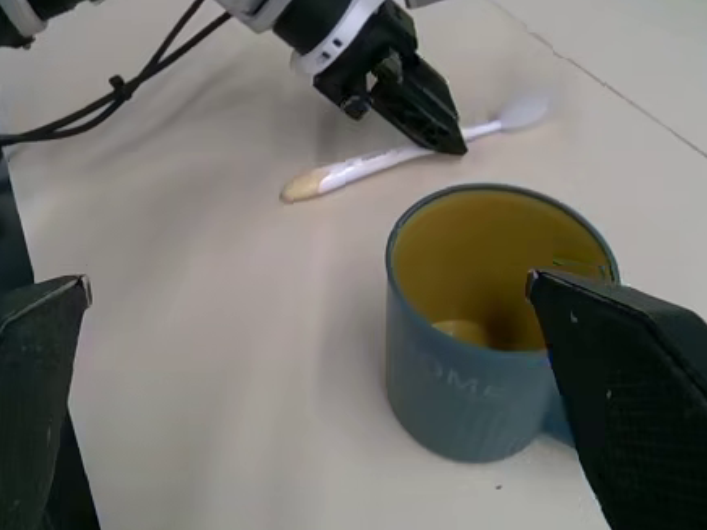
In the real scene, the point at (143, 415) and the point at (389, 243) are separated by 15 cm, point to point.
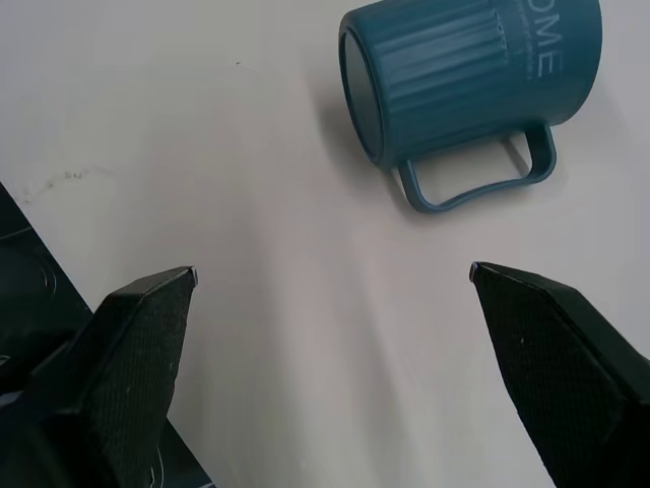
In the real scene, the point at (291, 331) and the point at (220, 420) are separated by 5 cm, point to point.
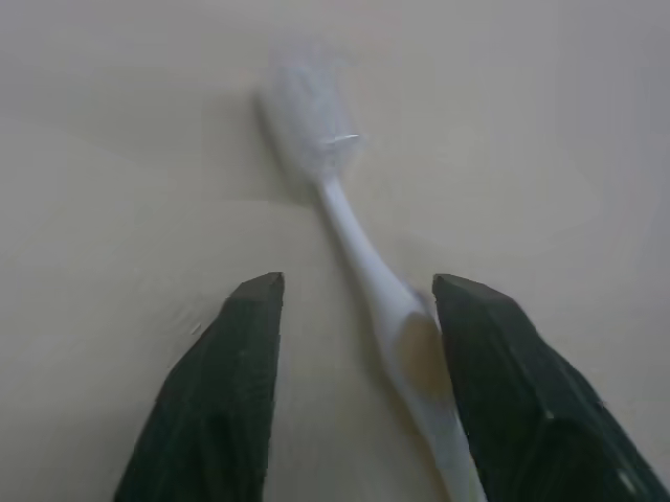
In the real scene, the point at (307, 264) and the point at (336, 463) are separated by 5 cm, point to point.
